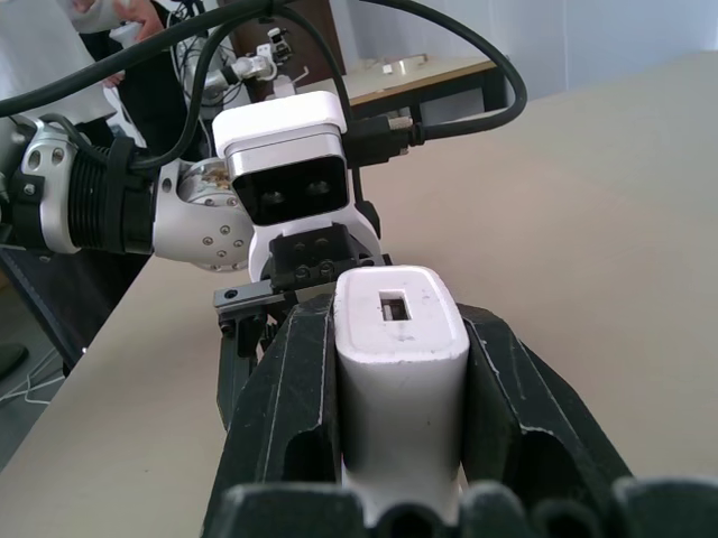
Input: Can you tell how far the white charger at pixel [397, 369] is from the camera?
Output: 2.7 inches, roughly.
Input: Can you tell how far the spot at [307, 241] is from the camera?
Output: 7.3 inches, roughly.
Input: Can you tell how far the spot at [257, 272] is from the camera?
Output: 8.0 inches, roughly.
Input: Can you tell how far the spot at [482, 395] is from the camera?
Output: 2.6 inches, roughly.
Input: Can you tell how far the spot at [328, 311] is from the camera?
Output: 3.2 inches, roughly.
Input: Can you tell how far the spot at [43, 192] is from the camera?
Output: 8.5 inches, roughly.
